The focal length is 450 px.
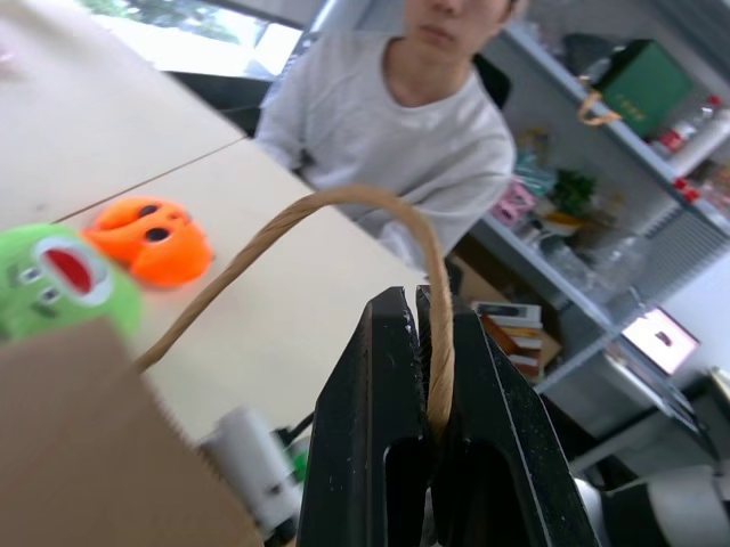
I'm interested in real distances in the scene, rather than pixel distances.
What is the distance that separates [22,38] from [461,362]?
60.9cm

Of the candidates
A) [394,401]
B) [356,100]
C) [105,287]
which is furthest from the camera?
[356,100]

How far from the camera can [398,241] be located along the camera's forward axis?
0.83 metres

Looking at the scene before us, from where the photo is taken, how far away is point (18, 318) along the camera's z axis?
0.25m

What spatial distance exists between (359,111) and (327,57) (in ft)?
0.37

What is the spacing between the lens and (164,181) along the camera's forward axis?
463mm

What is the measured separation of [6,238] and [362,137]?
64.6 centimetres

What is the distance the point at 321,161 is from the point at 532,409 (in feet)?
2.92

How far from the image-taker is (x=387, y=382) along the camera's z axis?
6.4 centimetres

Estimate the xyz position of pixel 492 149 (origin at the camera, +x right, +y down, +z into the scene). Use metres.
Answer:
(0.213, -0.215, 0.779)

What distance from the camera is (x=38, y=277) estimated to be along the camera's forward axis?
25.5cm

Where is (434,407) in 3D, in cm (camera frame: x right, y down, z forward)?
(0.9, 1.9, 6.3)

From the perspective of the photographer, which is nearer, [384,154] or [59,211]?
[59,211]

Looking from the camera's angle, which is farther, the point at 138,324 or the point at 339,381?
the point at 138,324

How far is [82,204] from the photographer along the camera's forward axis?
37.2 cm

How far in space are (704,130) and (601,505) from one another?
1413 millimetres

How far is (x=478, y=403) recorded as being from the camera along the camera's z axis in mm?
62

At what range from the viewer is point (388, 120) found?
2.624ft

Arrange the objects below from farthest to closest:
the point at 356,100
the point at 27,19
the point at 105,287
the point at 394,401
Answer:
the point at 356,100
the point at 27,19
the point at 105,287
the point at 394,401

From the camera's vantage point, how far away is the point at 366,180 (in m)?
0.85

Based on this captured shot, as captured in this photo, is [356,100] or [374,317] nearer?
[374,317]

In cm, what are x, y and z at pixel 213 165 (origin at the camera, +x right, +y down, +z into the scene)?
(-18.9, -13.3, 55.1)
